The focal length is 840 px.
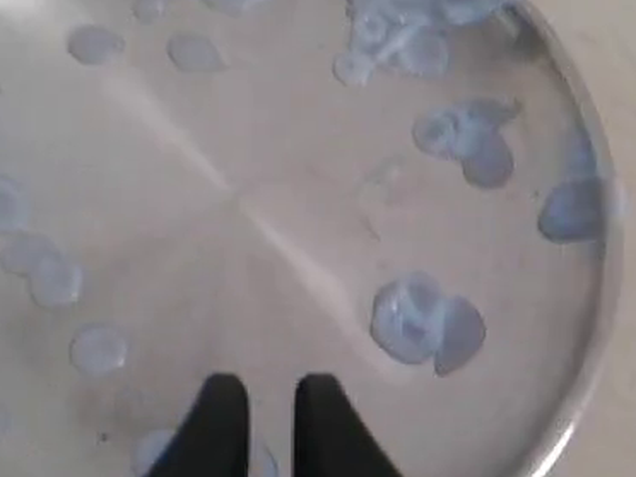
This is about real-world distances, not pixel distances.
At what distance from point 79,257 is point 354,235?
0.072 m

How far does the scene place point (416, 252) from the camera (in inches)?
9.03

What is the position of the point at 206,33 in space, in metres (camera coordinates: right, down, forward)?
(-0.032, -0.059, 0.239)

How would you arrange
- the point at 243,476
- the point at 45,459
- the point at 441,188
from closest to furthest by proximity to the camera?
the point at 243,476
the point at 45,459
the point at 441,188

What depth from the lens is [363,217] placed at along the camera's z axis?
0.230m

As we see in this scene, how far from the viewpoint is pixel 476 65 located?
0.814ft

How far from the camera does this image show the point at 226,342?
0.695 feet

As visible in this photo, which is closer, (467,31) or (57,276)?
(57,276)

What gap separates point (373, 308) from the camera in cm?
22.2

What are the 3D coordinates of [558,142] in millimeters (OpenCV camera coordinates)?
(68, -27, 241)

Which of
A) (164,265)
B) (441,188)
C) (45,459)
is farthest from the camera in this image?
(441,188)

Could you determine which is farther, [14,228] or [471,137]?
[471,137]

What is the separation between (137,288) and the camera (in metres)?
0.212

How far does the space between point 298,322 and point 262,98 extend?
0.065m

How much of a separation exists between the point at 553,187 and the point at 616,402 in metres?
0.060

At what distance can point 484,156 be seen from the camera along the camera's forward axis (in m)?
0.241

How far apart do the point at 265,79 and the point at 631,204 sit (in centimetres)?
11.2

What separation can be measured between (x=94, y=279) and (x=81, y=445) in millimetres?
40

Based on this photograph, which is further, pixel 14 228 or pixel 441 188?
pixel 441 188

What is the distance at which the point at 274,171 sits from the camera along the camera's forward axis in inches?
9.04

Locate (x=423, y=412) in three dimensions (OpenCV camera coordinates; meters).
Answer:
(0.026, 0.044, 0.214)

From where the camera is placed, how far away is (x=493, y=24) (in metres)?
0.248
